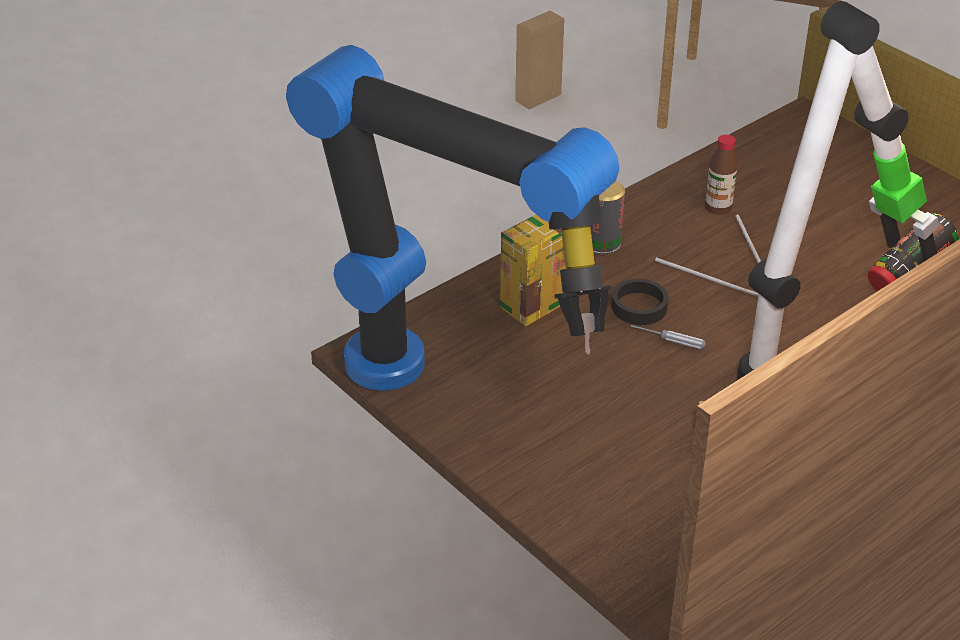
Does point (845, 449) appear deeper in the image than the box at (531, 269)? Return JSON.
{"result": false}
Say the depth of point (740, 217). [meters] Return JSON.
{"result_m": 2.80}
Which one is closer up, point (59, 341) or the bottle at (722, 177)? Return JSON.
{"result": "bottle at (722, 177)"}
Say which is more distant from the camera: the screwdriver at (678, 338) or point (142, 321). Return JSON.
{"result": "point (142, 321)"}
